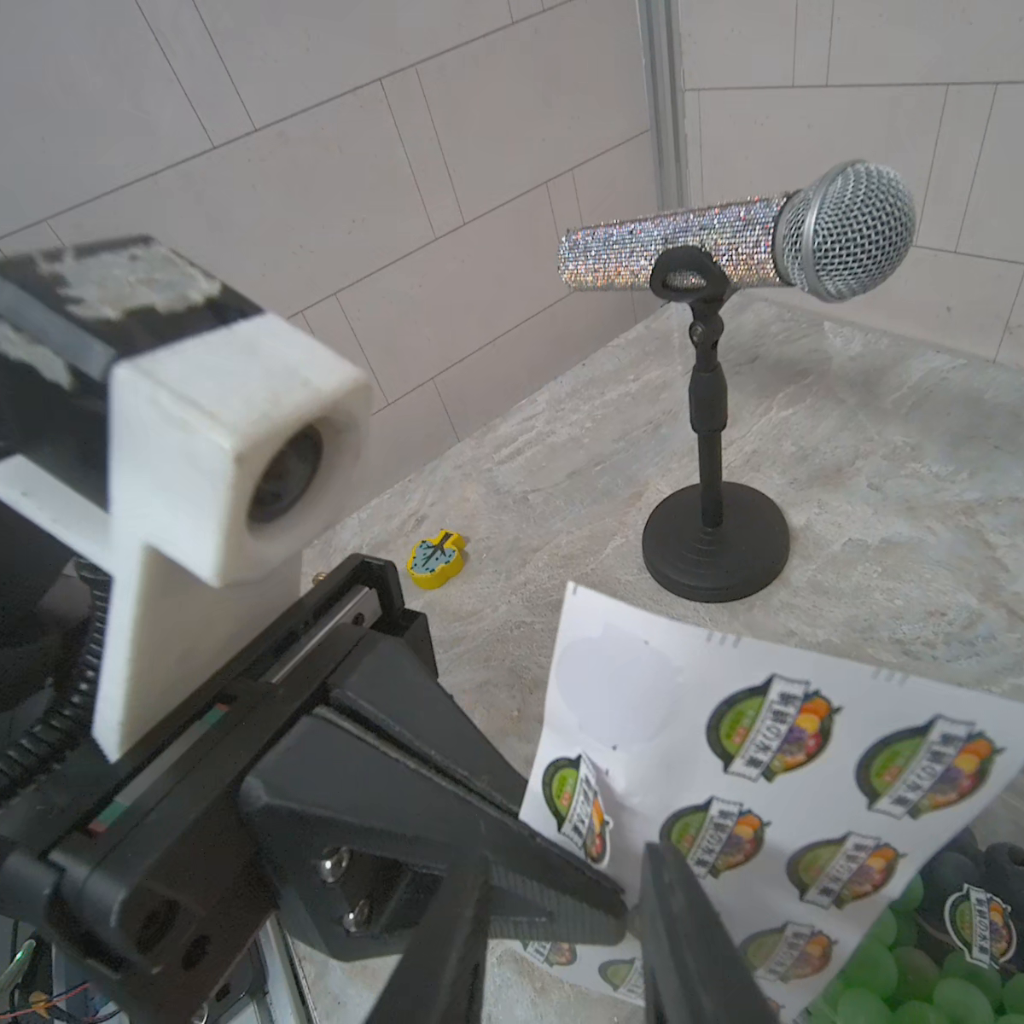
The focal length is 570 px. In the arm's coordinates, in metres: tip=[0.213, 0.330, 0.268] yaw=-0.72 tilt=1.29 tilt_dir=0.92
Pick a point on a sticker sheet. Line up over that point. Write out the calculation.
Sticker sheet: at (654, 693)
Where the gripper would land: (598, 925)
Error right in the picture: about 0.018 m
Error up in the picture: about 0.020 m
Picture right, in the arm's axes = (cos(yaw), sin(yaw)) = (cos(-0.72), sin(-0.72)) = (0.752, -0.659)
Picture up, in the arm's axes = (-sin(yaw), cos(yaw)) = (0.659, 0.752)
Move = error right * picture right + error up * picture up = 0.018 * (0.752, -0.659) + 0.020 * (0.659, 0.752) = (0.027, 0.003) m
Target = tip + move = (0.213, 0.330) + (0.027, 0.003) = (0.240, 0.333) m
Length of the move = sqrt(0.027^2 + 0.003^2) = 0.027 m
Lined up before moving (within 0.02 m)? 0.027 >= 0.02, so no
